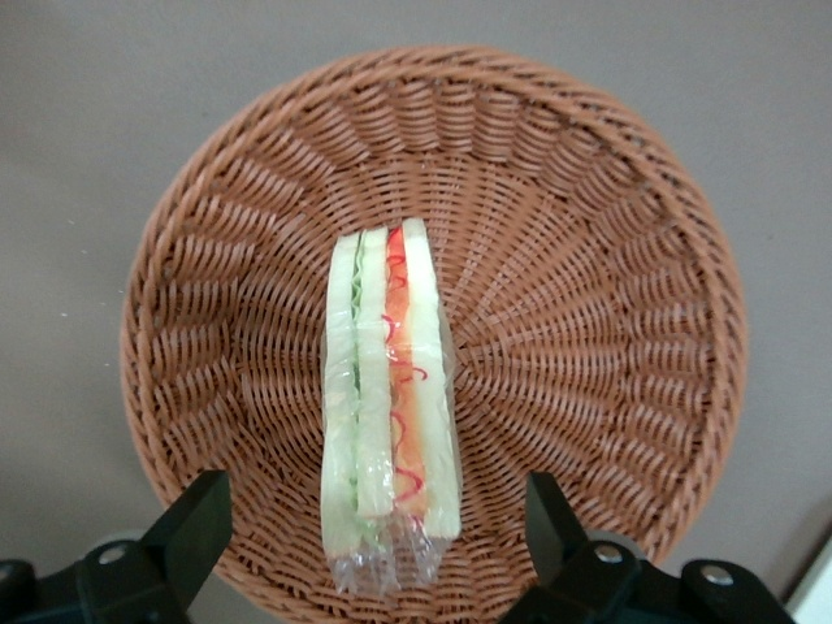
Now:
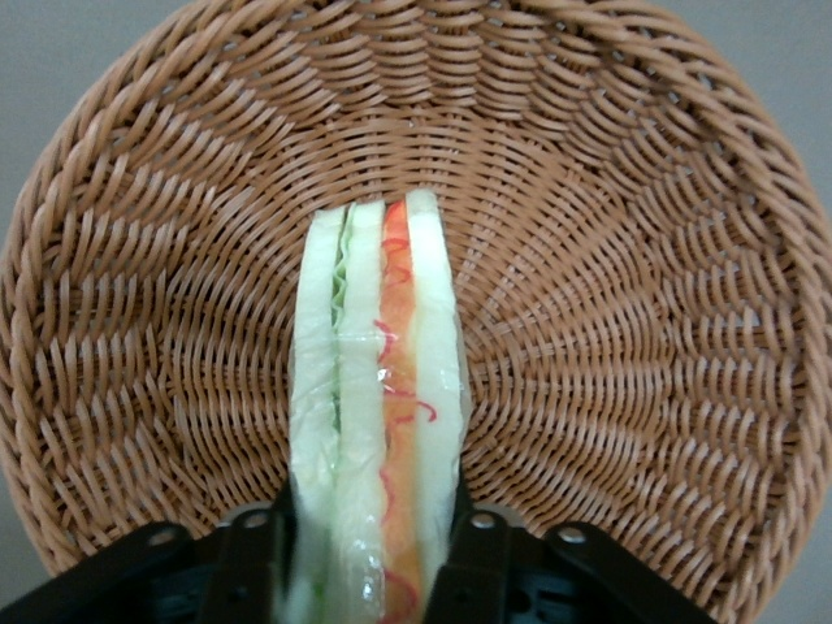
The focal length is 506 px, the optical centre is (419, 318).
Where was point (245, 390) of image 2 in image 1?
[297, 369]
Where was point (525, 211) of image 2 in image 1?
[510, 231]
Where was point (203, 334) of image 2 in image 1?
[265, 326]
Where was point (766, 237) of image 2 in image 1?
[684, 251]
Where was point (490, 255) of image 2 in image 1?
[484, 264]
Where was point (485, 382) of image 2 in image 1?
[481, 361]
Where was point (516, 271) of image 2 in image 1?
[503, 276]
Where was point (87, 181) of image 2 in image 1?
[193, 214]
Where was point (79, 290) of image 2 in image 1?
[181, 293]
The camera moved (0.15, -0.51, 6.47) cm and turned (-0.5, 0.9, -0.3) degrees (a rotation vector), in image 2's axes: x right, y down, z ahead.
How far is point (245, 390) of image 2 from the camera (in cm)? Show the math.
Same point in image 1: (297, 369)
Lens distortion: small
Without the rotation = (297, 369) rotated by (0.5, -0.9, 0.3) degrees = (288, 364)
Disparity in x = 288 - 245 = 43 px
Pixels from centre = 288 - 419 = -131 px
Depth = (focal length * move right - pixels from centre * move ahead) / disparity = (506 * 0.15 - (-131) * 6.47) / 43 = (75.9 - (-847.57)) / 43 = 923.47 / 43 = 21.5 cm
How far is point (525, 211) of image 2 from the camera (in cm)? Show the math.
Same point in image 1: (510, 231)
Lens distortion: small
Without the rotation = (510, 231) rotated by (0.5, -0.9, 0.3) degrees = (502, 227)
Disparity in x = 502 - 525 = -23 px
Pixels from centre = 502 - 419 = 83 px
Depth = (focal length * move right - pixels from centre * move ahead) / disparity = (506 * 0.15 - 83 * 6.47) / (-23) = (75.9 - 537.01) / (-23) = -461.11 / (-23) = 20.0 cm
